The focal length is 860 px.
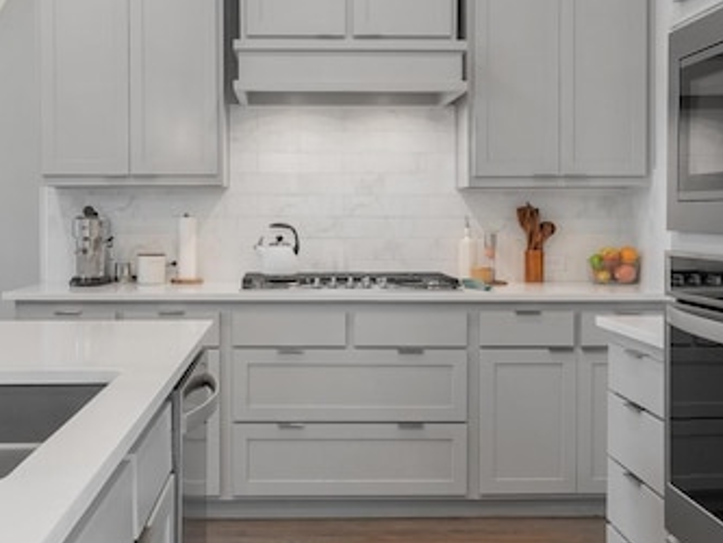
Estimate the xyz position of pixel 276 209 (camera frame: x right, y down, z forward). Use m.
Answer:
(-0.42, -0.30, 4.19)

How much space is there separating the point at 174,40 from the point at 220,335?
1311mm

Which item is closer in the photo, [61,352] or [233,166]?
[61,352]

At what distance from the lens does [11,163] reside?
4.73 m

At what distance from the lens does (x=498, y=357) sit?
365cm

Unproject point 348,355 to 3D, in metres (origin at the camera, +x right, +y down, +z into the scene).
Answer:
(-0.06, 0.35, 3.60)

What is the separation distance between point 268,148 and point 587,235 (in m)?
1.61

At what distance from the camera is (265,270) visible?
154 inches

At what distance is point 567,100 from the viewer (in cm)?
386

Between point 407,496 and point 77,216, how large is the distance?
6.61 feet

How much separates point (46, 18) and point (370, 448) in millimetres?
2328

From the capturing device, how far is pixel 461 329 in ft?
11.9

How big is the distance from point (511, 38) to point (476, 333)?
132cm

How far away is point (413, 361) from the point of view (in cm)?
362

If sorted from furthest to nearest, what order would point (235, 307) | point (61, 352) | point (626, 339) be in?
point (235, 307) > point (626, 339) > point (61, 352)

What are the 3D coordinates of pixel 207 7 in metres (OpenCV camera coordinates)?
(-0.68, -1.16, 3.71)

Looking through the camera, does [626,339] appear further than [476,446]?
No

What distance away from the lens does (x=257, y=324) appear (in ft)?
11.7

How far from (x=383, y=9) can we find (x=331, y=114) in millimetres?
644

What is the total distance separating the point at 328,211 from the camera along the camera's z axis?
4211 millimetres

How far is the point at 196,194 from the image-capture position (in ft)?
13.6

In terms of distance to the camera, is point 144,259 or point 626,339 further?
point 144,259

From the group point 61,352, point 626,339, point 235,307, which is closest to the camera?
point 61,352
